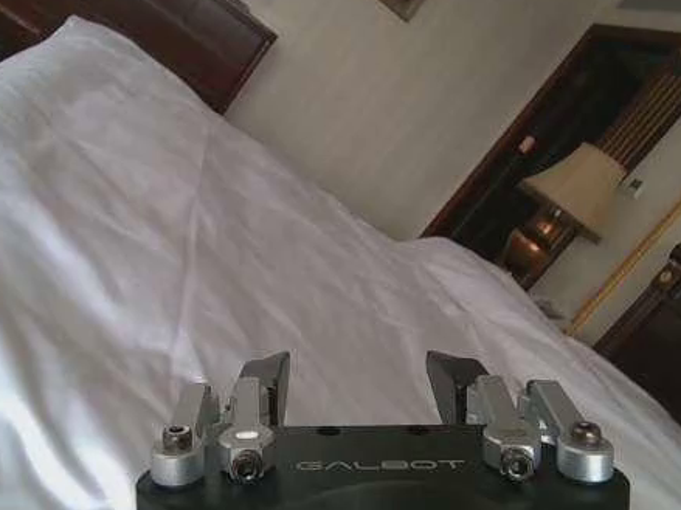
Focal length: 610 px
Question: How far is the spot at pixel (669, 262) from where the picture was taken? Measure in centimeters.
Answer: Maybe 230.6 centimeters.

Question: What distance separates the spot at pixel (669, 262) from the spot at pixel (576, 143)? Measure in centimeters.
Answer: Roughly 154.2 centimeters.

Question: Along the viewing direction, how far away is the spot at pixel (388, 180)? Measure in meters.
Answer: The depth is 3.826 meters.

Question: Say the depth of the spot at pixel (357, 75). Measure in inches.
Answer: The depth is 138.7 inches.

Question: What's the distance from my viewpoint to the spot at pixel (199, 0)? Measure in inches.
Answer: Approximately 109.0 inches.

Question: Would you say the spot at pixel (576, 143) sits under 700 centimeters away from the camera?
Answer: Yes.

